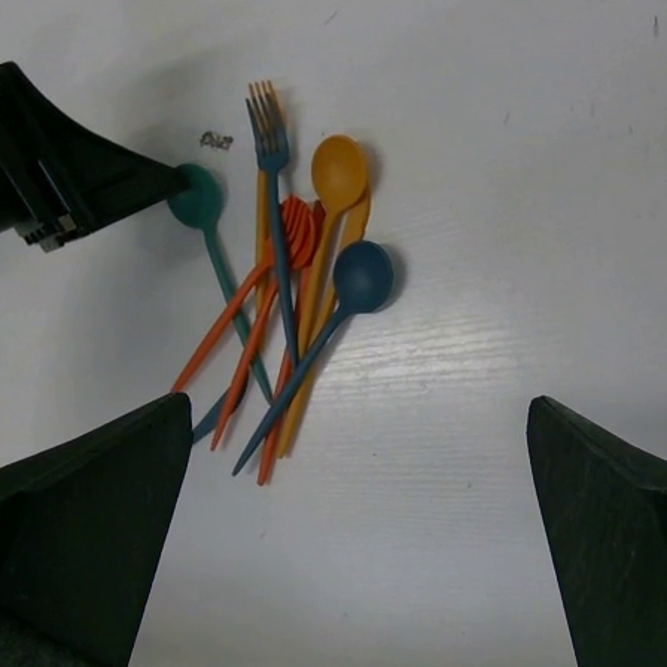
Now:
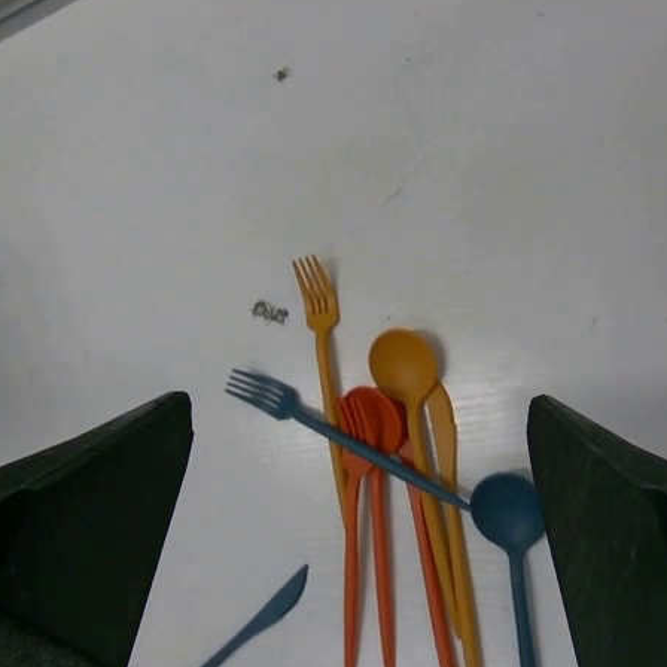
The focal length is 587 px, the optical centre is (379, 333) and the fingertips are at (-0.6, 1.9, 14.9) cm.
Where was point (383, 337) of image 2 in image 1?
[325, 143]
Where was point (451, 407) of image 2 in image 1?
[368, 214]
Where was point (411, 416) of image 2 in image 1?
[328, 221]
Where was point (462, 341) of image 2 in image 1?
[393, 153]
